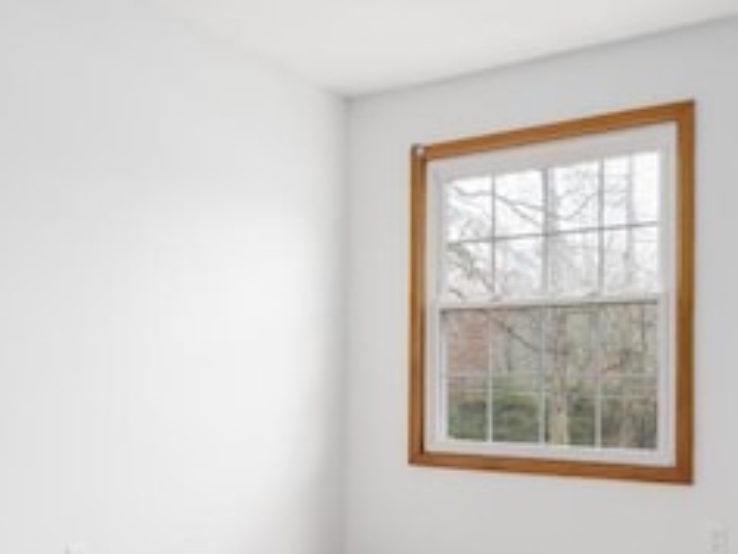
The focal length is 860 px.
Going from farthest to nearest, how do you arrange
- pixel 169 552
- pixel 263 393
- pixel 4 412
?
pixel 263 393 → pixel 169 552 → pixel 4 412

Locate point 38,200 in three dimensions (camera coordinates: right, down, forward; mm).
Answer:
(-1165, -255, 2993)

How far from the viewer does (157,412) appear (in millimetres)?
3413

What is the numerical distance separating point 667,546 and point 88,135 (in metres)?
2.90

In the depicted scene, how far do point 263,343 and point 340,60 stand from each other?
140cm

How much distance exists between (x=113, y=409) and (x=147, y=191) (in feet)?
2.92

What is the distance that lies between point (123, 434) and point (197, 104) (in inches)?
57.5

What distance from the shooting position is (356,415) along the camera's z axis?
180 inches

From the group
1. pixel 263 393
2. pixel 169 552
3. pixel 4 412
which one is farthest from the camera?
pixel 263 393

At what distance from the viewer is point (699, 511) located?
3628mm

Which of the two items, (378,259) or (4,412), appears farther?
(378,259)

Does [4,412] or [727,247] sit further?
[727,247]

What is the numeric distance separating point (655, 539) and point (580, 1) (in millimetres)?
2247

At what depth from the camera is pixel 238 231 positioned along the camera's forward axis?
395 centimetres

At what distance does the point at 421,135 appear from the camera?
4.55 m

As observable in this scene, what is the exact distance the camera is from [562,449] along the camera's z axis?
13.2 feet

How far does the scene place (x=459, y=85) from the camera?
4.49 m

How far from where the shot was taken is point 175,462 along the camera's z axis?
347 centimetres

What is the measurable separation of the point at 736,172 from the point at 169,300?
2.39 meters

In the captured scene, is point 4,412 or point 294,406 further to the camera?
point 294,406

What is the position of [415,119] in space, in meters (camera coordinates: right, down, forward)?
(0.22, -0.78, 4.59)

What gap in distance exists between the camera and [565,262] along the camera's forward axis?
4.15 meters

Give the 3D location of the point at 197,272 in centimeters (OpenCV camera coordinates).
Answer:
(-75, 0, 368)
